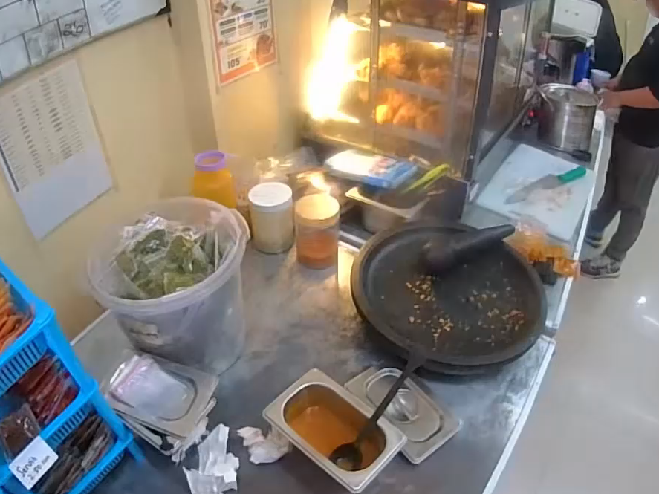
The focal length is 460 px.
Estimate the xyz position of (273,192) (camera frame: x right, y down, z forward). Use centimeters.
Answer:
(-11.5, -11.5, 95.2)

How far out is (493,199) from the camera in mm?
1152

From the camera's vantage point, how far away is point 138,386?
61.8cm

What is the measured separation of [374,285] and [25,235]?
0.664 metres

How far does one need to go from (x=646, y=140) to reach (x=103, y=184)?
6.561 feet

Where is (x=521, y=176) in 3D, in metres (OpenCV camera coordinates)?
(0.550, -0.214, 1.232)

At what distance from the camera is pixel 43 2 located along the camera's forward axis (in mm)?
582

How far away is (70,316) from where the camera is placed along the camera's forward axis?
2.814 feet

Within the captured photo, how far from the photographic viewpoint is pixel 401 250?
0.912m

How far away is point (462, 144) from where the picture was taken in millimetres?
995

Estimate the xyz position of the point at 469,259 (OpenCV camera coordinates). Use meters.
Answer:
(0.285, 0.021, 0.907)

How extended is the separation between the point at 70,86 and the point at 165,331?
1.620 feet

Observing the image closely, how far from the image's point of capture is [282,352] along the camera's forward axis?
0.802 m

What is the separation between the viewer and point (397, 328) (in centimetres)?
77.9

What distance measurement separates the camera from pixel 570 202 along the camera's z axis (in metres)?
1.155
